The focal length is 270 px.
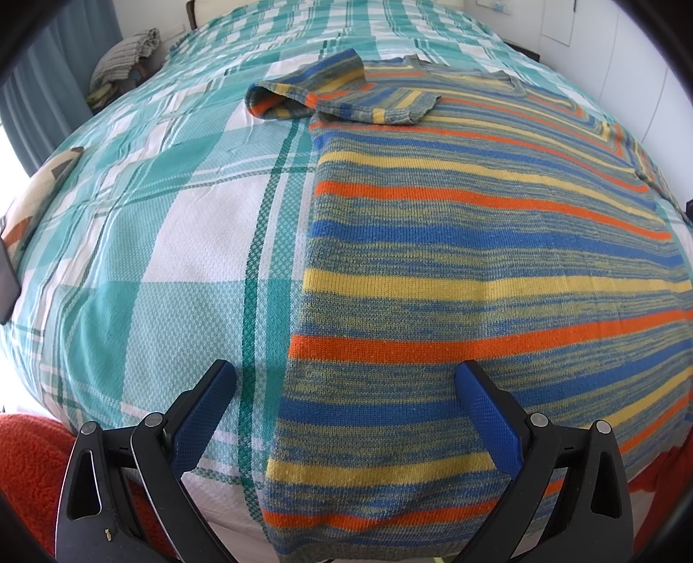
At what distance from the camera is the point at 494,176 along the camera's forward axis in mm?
139

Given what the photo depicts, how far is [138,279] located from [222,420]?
0.329 ft

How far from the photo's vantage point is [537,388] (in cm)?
8.5

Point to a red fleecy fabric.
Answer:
[30,468]

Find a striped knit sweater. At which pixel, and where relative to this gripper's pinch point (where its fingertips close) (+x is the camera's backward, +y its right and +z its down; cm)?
(477, 269), offset (2.0, 6.1, -4.3)

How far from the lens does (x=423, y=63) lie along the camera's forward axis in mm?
264

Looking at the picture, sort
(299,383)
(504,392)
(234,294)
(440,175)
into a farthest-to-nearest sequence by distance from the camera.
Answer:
(440,175)
(234,294)
(299,383)
(504,392)

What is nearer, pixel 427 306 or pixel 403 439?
pixel 403 439

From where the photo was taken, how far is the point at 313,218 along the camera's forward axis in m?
0.126

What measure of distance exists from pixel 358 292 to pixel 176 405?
82 millimetres

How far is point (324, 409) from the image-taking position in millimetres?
91

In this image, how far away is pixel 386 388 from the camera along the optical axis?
93 mm

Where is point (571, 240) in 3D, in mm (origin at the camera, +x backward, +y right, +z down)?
(-114, 136, -28)

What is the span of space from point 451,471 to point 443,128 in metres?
0.215

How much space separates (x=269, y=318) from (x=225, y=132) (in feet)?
0.656

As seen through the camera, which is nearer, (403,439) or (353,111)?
(403,439)

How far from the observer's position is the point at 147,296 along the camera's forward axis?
0.400 ft

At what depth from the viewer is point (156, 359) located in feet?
0.350

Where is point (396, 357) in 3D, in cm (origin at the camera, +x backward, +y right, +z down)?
(-9.8, 2.0, 2.7)
